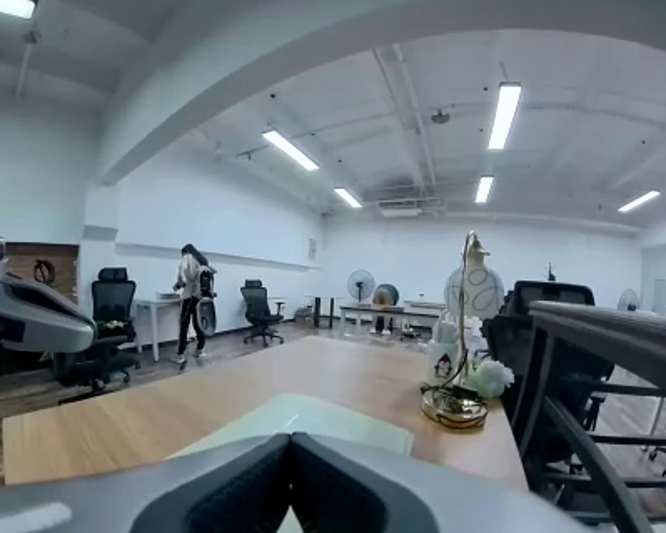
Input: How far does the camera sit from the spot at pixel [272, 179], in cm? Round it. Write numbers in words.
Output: four hundred eighty-eight centimetres
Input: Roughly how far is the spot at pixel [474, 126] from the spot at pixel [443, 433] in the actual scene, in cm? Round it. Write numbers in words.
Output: four hundred sixty-five centimetres
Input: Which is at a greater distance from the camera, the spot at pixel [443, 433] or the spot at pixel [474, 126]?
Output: the spot at pixel [474, 126]
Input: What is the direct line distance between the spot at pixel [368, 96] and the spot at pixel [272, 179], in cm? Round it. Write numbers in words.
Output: two hundred fifty centimetres
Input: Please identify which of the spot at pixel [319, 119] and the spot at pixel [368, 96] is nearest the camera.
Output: the spot at pixel [368, 96]
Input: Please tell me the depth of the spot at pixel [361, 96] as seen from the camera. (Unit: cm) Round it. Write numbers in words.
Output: three hundred five centimetres
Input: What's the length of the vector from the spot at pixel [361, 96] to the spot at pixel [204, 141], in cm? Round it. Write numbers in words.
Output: two hundred thirty-one centimetres
